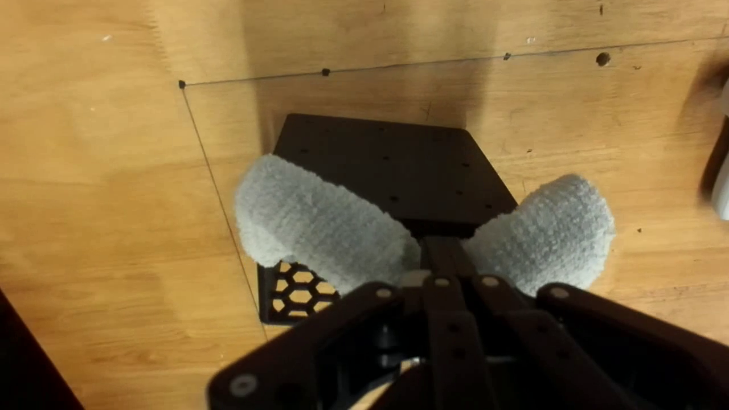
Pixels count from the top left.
Input: Depth check: which is nearer the camera, the point at (265,131) or the point at (311,340)?
Output: The point at (311,340).
Input: Check whether the point at (668,348) lies at a greater depth than the point at (364,181). (Y/N)
Output: N.
Input: Check whether the distance from the camera to the point at (230,372) exceeds 11 cm. (Y/N)
Output: N.
Input: Give me the depth of the point at (368,15).
Output: Roughly 27.6 cm.
Input: How far into the scene is the point at (69,120), counting from the camera?
Output: Roughly 30.5 cm.
